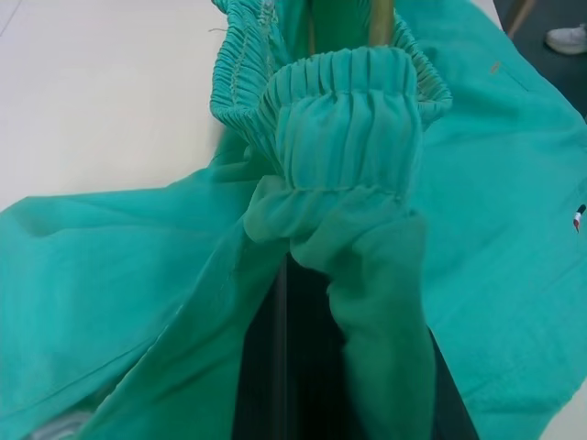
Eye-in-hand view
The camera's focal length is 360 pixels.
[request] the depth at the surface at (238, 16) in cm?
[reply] 11.8cm
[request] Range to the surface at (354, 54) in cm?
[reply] 6.2cm
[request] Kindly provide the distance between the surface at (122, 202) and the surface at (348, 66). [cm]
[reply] 13.0cm
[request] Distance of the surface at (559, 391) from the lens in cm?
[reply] 11.6cm
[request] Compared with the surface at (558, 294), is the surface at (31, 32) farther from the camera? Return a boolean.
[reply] True
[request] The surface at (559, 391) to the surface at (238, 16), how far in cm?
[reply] 16.1cm
